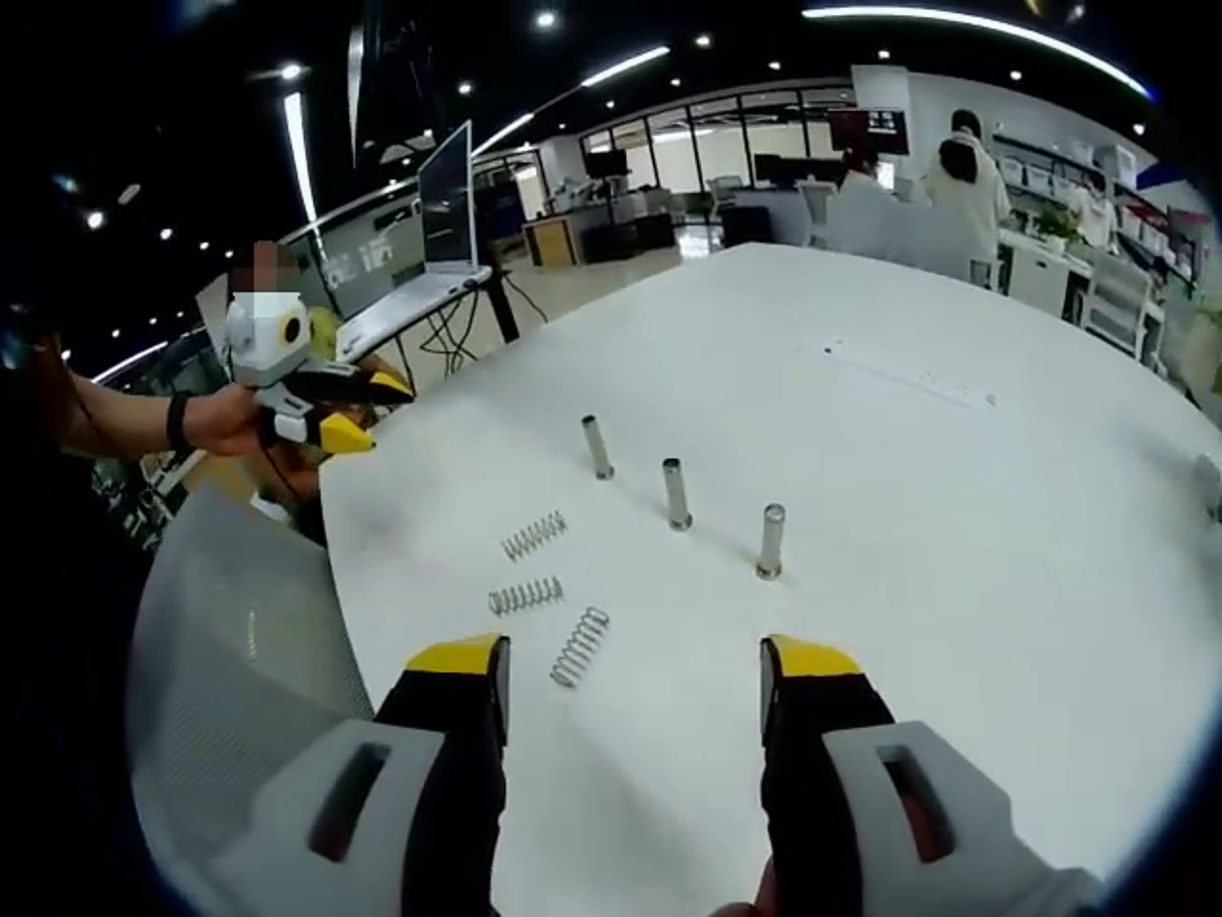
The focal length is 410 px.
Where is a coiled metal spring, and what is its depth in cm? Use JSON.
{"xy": [548, 526], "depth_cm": 31.6}
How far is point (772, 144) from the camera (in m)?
4.275
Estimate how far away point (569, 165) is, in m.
4.939
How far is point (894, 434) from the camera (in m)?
0.314
